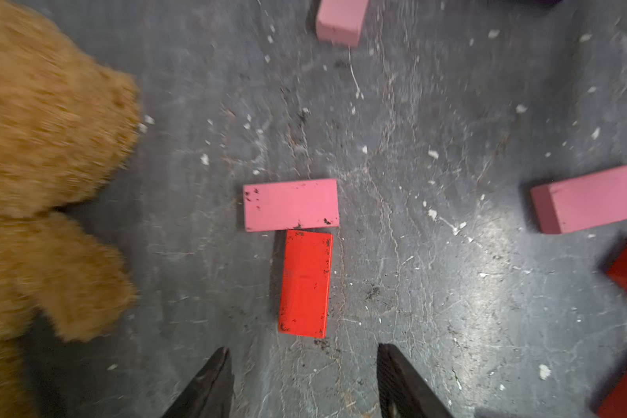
So if I just push forward from here, do I pass within 4 cm of the pink block at (290, 204)? Return JSON.
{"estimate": true}
Please say distance from gripper finger tip until the red block at (304, 283). Give it in centimetres. Return JSON.
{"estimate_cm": 6.8}
How far off is the pink block at (290, 204) from whoever took this picture? Give it in centimetres. Return JSON.
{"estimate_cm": 16.5}
